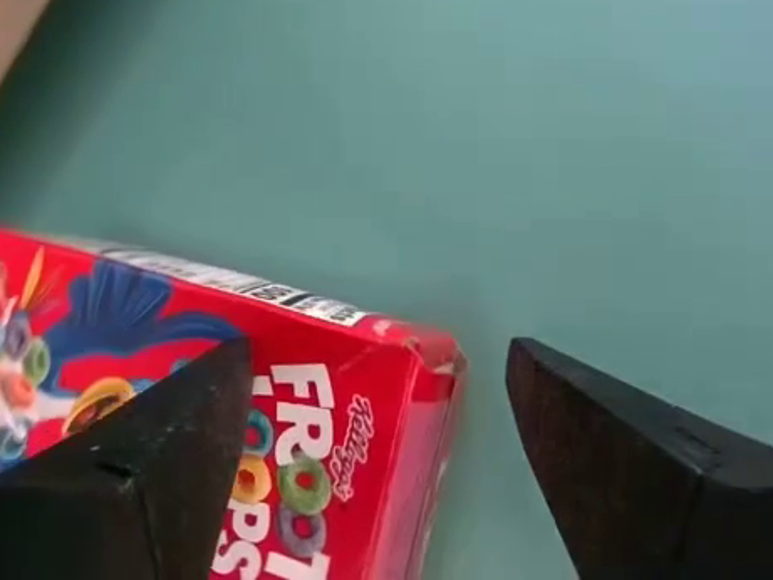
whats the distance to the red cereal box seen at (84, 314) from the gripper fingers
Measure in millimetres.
74 mm
